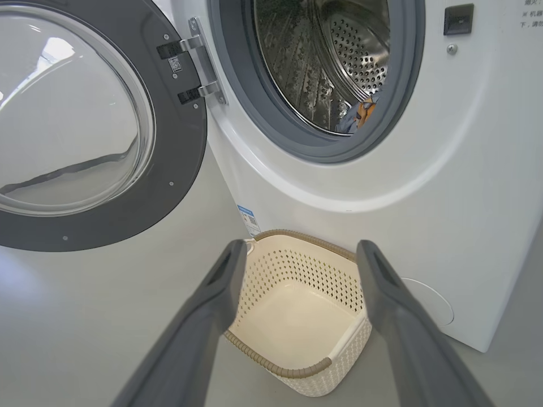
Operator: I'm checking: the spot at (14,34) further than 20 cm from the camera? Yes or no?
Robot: yes
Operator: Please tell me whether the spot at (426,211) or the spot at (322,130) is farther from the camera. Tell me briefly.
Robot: The spot at (322,130) is more distant.
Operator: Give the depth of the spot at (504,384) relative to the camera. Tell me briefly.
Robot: 35.2 cm or so.
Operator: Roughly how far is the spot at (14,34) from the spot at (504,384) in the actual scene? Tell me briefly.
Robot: About 81.4 cm.
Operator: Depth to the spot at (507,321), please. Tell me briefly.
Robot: 41.3 cm, roughly.
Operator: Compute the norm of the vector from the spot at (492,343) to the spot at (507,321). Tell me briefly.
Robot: Roughly 5.3 cm.
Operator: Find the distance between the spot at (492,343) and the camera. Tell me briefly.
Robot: That's 39.3 cm.
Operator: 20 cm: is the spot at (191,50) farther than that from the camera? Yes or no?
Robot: yes
